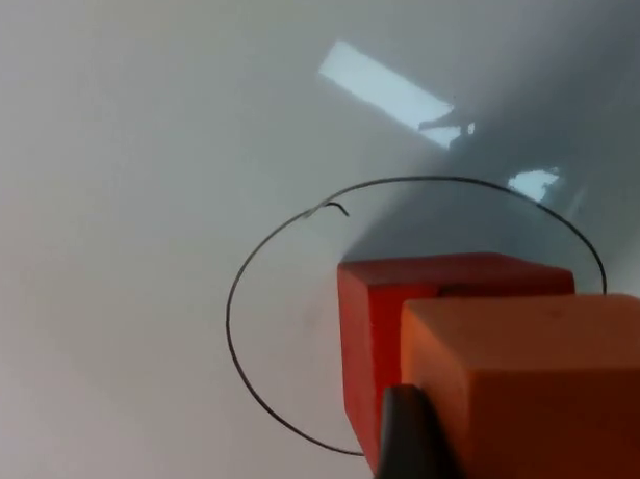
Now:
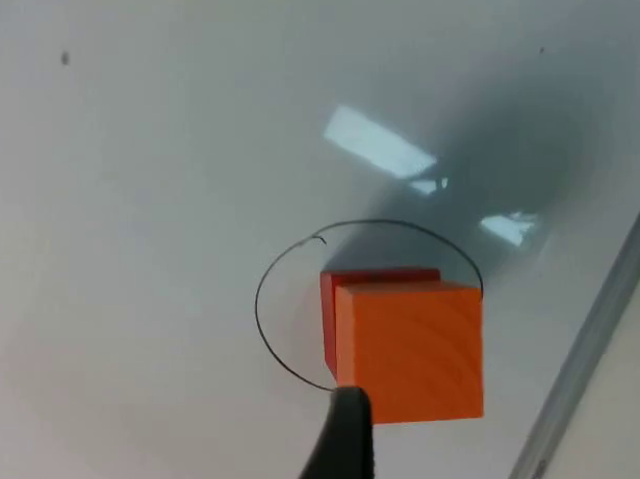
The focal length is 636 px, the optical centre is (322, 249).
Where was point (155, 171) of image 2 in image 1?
[57, 85]
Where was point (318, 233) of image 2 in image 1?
[335, 197]
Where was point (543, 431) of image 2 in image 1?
out of view
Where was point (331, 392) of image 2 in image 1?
[350, 453]
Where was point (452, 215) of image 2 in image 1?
[556, 172]
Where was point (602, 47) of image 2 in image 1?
out of view
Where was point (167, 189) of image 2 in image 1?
[77, 117]
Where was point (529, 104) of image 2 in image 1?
out of view
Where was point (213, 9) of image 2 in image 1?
out of view
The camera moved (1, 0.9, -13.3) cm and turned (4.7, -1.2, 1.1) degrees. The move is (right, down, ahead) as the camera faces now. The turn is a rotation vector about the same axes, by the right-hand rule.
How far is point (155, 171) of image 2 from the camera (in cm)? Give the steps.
Same point in image 1: (57, 85)
Lens distortion: small
With the camera's turn undone = (57, 85) rotated by (-4.7, 1.2, -1.1) degrees = (74, 146)
Parallax in x = 74 - 155 = -81 px
Pixels from centre = 74 - 322 = -248 px
Depth = (focal length · move right - pixels from centre · move ahead) / parallax = (636 · 1 - (-248) · (-13.3)) / (-81) = (636 - 3298.4) / (-81) = -2662.4 / (-81) = 32.9 cm
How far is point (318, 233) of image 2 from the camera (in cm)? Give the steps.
Same point in image 1: (335, 197)
Lens distortion: small
With the camera's turn undone = (335, 197) rotated by (-4.7, 1.2, -1.1) degrees = (348, 249)
Parallax in x = 348 - 318 = 30 px
Pixels from centre = 348 - 322 = 26 px
Depth = (focal length · move right - pixels from centre · move ahead) / parallax = (636 · 1 - 26 · (-13.3)) / 30 = (636 - (-345.8)) / 30 = 981.8 / 30 = 32.7 cm
